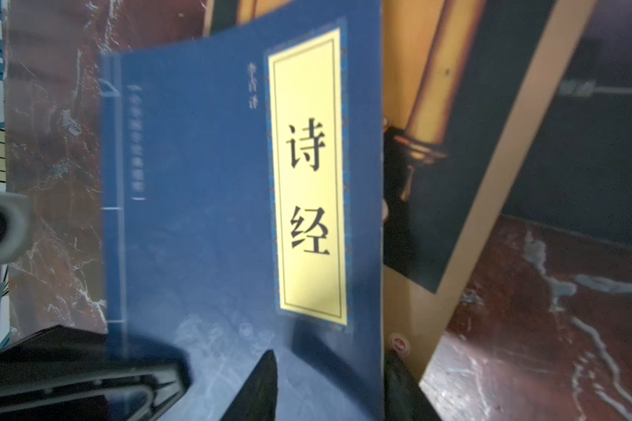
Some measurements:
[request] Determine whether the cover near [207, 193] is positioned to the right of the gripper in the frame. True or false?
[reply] False.
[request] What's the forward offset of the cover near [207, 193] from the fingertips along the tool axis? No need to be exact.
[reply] About 5 cm.
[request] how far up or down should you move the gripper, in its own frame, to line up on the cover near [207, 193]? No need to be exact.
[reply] Up: 5 cm.
